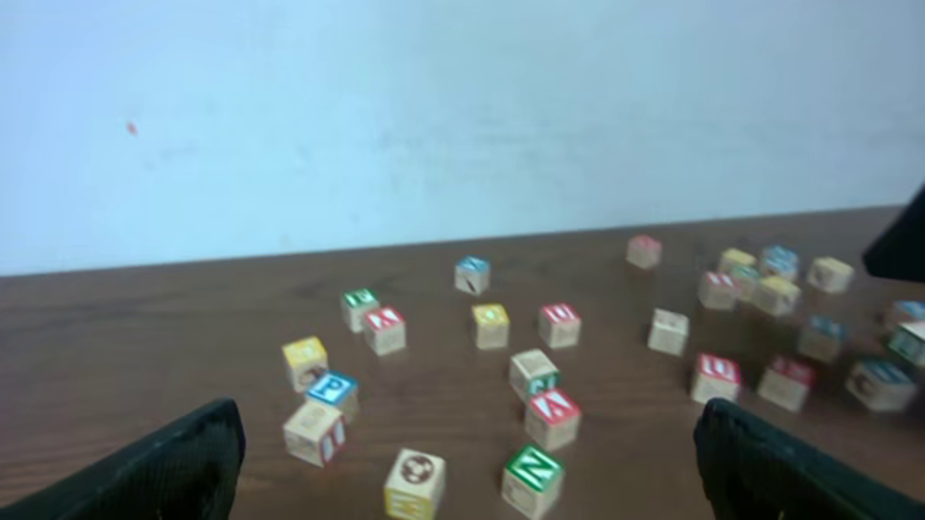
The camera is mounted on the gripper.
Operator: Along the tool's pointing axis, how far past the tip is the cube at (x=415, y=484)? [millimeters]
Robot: 129 millimetres
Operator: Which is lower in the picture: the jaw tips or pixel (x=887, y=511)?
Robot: pixel (x=887, y=511)
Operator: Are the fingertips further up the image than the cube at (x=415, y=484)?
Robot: yes
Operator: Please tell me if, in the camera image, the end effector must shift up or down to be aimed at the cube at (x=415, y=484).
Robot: down
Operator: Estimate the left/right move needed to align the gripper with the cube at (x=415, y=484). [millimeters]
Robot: left by 31 millimetres
